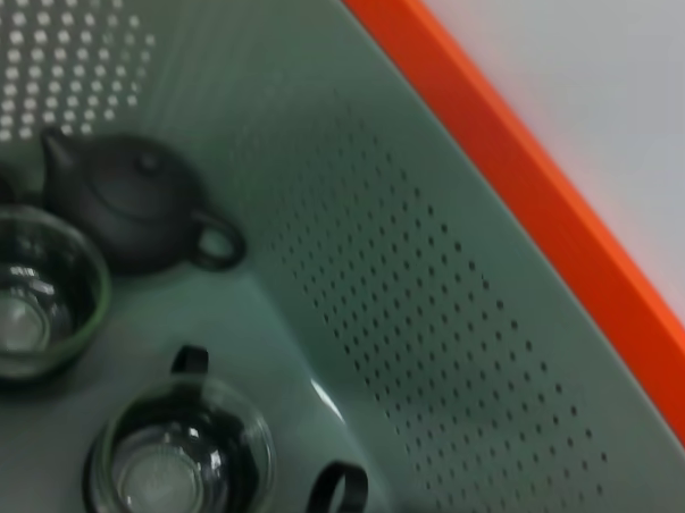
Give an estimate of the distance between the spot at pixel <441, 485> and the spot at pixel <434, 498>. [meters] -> 0.011
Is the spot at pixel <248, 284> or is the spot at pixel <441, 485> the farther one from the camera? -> spot at pixel <248, 284>
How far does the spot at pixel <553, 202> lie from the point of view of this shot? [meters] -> 0.260
